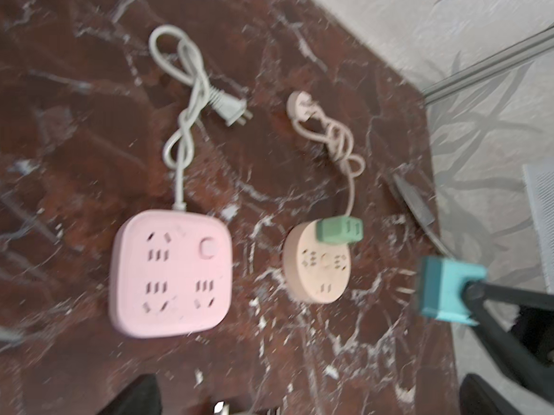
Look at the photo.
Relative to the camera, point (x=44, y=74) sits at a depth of 28.6 cm.
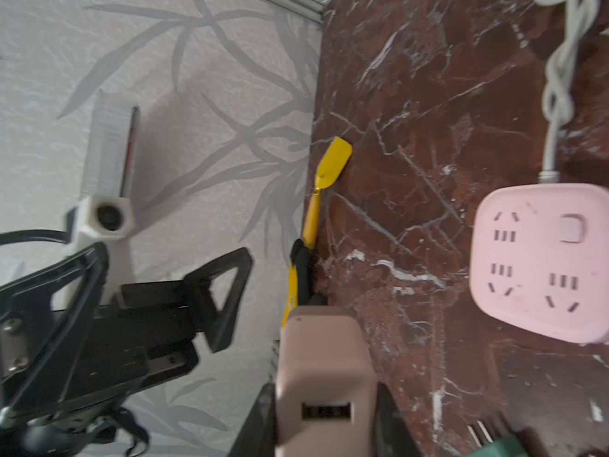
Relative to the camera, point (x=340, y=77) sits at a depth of 56.8 cm.
